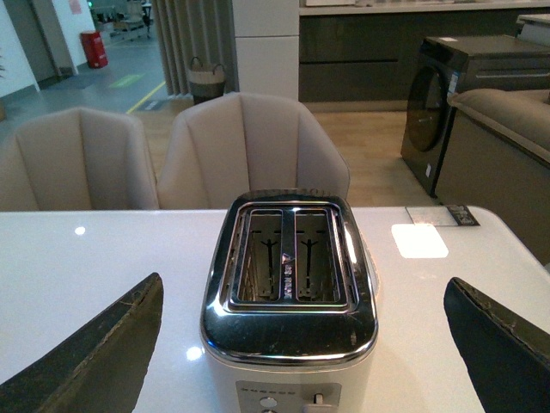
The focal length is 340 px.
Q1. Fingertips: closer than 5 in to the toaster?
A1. No.

